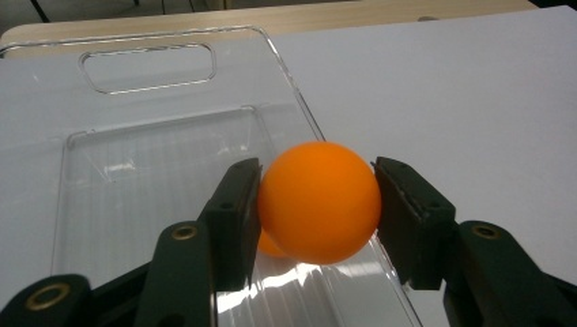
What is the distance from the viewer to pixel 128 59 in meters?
0.279

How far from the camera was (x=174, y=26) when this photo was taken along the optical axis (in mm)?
359

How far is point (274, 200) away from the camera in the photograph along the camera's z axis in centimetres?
8.1

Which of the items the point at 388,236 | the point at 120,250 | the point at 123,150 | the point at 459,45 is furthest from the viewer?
the point at 459,45

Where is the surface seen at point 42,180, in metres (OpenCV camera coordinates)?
(-0.167, 0.012, 0.200)

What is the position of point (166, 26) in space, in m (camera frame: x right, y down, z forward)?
(-0.147, -0.166, 0.357)

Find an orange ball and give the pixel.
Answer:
(320, 203)

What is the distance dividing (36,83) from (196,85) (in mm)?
132

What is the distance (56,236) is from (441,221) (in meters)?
0.213

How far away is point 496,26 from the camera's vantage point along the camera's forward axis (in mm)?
414

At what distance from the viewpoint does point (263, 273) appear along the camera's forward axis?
0.597 ft

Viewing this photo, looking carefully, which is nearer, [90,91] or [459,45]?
[90,91]

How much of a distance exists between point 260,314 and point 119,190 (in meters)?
0.127

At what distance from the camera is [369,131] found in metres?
0.264

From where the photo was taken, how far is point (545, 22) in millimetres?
436

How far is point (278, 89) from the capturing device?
0.920 ft

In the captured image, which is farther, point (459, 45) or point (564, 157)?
point (459, 45)

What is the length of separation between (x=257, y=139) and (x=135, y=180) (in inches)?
3.78
